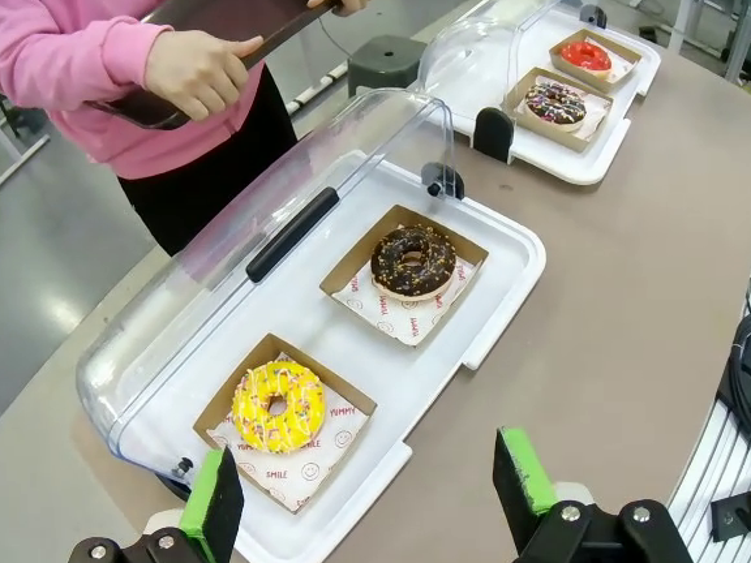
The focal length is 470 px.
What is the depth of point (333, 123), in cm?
42.7
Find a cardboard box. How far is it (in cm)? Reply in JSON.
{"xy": [606, 86], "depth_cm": 62.4}
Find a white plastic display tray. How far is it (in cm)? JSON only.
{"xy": [284, 545], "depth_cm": 40.2}
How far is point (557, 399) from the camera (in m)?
0.444
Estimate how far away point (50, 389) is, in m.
1.602
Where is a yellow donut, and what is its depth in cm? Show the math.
Position in the image: (284, 432)
Edge pixels: (278, 361), (278, 452)
Size in the image = 452 − 361 = 91 px
Actual size ≈ 9.2 cm
Distance = focal length × actual size / size in the image = 470 × 9.2 / 91 = 47.5 cm
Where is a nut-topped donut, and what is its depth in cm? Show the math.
Position in the image: (412, 259)
Edge pixels: (370, 263), (455, 263)
Size in the image = 455 − 370 = 85 px
Actual size ≈ 9.3 cm
Distance = focal length × actual size / size in the image = 470 × 9.3 / 85 = 51.4 cm
